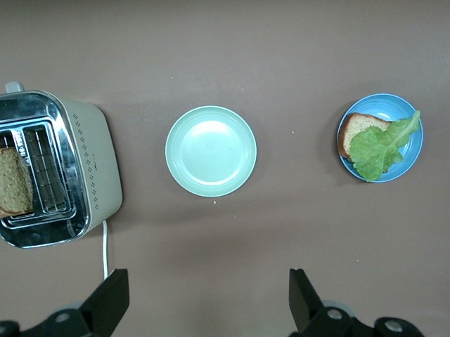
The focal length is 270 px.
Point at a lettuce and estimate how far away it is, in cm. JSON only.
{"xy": [374, 147], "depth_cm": 57.5}
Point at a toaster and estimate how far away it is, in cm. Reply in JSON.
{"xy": [60, 136], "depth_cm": 42.2}
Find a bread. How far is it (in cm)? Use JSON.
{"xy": [16, 189], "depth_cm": 42.5}
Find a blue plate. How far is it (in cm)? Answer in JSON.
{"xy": [388, 107], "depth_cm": 61.3}
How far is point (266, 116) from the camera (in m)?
0.61
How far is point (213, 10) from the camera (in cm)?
58.1
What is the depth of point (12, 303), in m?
0.64
